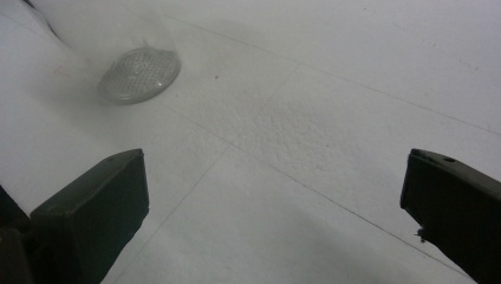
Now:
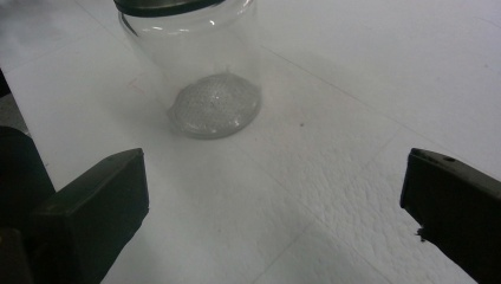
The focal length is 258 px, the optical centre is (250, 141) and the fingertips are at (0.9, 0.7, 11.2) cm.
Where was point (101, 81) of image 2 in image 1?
[24, 73]
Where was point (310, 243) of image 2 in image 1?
[226, 163]
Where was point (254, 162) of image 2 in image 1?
[177, 113]
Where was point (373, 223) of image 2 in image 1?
[277, 138]
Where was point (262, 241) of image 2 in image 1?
[187, 170]
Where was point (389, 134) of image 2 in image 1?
[289, 72]
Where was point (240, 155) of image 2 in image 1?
[164, 110]
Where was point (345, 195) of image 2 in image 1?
[254, 123]
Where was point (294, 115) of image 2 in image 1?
[210, 70]
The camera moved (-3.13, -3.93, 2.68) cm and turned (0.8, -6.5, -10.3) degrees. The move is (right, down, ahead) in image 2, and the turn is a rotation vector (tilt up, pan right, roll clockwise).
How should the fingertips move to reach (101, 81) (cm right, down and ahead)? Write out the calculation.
Same point in image 1: (24, 73)
Lens distortion: small
Corrected for the turn = (24, 73) rotated by (-0.8, 6.5, 10.3) degrees = (85, 49)
Disparity in y = 49 - 81 = -32 px
Pixels from centre = 49 - 141 = -92 px
Depth = (focal length * move down - pixels from centre * move ahead) / disparity = (258 * (-3.93) - (-92) * 2.68) / (-32) = (-1013.94 - (-246.56)) / (-32) = -767.38 / (-32) = 24.0 cm
Right of the camera: about -14.0 cm
Down from the camera: about -5.6 cm
Offset = (right, down, depth) - fingertips = (-14.0, -5.6, 24.0) - (0.9, 0.7, 11.2) = (-14.9, -6.3, 12.8) cm
Is that point where the fingertips would close? no
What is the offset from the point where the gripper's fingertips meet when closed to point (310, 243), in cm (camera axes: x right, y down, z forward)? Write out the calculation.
Same point in image 1: (226, 163)
Lens distortion: small
Corrected for the turn = (226, 163) rotated by (-0.8, 6.5, 10.3) degrees = (251, 164)
Disparity in y = 164 - 243 = -79 px
Pixels from centre = 164 - 141 = 23 px
Depth = (focal length * move down - pixels from centre * move ahead) / disparity = (258 * (-3.93) - 23 * 2.68) / (-79) = (-1013.94 - 61.64) / (-79) = -1075.58 / (-79) = 13.6 cm
Right of the camera = (x - centre x) * depth / focal length = (310 - 250) * 13.6 / 258 = 3.2 cm
Down from the camera = (y - centre y) * depth / focal length = (243 - 141) * 13.6 / 258 = 5.4 cm
Offset = (right, down, depth) - fingertips = (3.2, 5.4, 13.6) - (0.9, 0.7, 11.2) = (2.3, 4.7, 2.4) cm
Is that point where the fingertips would close? no
